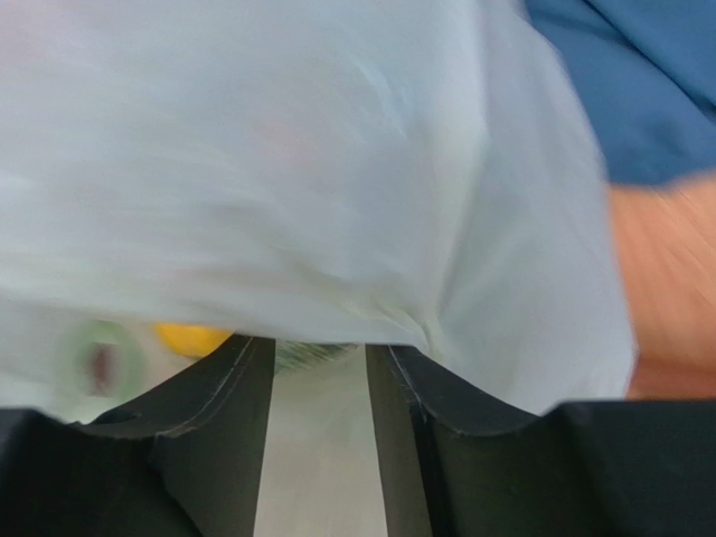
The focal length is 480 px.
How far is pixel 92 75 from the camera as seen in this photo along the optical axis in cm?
19.0

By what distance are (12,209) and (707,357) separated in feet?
1.375

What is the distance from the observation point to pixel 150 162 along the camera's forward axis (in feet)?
0.628

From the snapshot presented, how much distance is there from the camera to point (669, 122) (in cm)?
26.3

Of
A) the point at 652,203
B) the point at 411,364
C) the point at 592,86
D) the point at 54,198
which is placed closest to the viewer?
the point at 411,364

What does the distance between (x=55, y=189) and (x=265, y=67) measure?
0.101 meters

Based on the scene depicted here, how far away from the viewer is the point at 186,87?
0.633ft

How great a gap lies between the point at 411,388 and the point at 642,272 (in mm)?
293

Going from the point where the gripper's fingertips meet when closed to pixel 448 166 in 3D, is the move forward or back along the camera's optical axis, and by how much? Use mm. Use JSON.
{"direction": "forward", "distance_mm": 43}

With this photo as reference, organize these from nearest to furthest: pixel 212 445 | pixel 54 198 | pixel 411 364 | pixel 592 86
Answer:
1. pixel 212 445
2. pixel 411 364
3. pixel 54 198
4. pixel 592 86

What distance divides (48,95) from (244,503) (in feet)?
0.610

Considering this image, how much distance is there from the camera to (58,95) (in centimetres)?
19.0

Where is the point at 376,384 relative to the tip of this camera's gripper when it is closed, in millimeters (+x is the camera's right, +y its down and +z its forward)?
(16, 11, -32)

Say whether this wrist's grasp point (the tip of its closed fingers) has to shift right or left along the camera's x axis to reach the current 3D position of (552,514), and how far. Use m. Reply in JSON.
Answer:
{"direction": "right", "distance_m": 0.025}

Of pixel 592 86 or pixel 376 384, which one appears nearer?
pixel 376 384

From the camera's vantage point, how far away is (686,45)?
0.249m

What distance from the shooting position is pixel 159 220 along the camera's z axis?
18.8 cm

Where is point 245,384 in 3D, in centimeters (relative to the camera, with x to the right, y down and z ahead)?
(-2.2, 2.3, 9.4)

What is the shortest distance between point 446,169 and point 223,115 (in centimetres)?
9.3

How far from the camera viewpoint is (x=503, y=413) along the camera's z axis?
0.074 meters

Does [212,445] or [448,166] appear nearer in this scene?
[212,445]

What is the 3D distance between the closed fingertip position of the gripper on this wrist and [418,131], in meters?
0.090

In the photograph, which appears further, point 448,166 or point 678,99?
point 678,99

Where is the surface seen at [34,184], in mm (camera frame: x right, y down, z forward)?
(-135, -35, 191)

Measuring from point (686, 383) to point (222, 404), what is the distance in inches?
13.16

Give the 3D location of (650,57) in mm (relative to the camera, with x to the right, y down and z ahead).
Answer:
(145, -105, 248)

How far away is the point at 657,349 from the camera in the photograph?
0.335 metres
